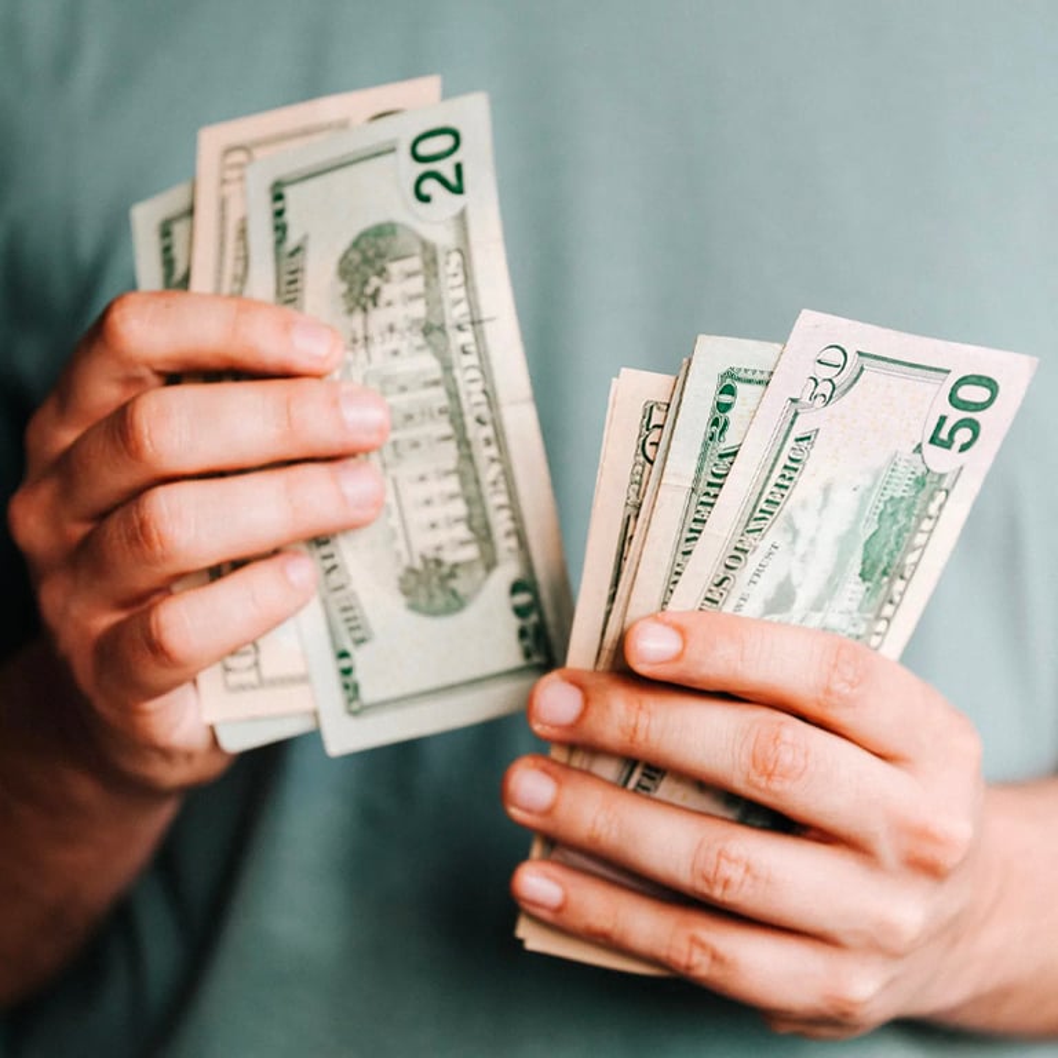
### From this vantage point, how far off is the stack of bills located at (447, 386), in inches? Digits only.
15.1

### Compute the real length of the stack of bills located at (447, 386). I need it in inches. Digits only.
5.9

